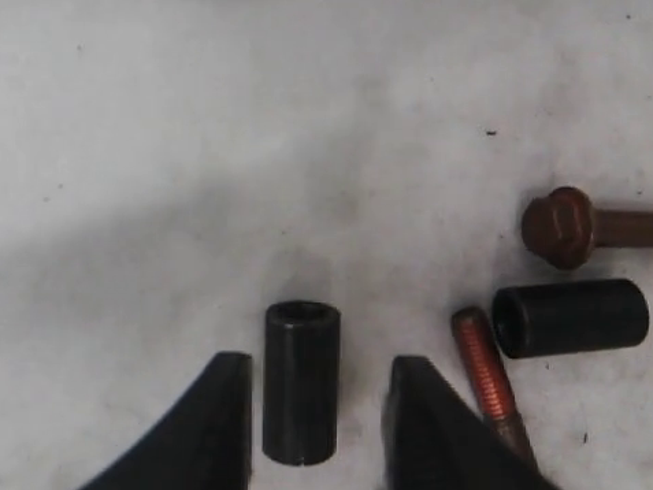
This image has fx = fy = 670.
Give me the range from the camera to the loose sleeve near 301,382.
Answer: 15.0 cm
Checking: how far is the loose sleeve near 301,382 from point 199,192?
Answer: 4.8 cm
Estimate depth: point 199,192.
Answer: 15.3 cm
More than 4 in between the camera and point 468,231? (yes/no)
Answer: Yes
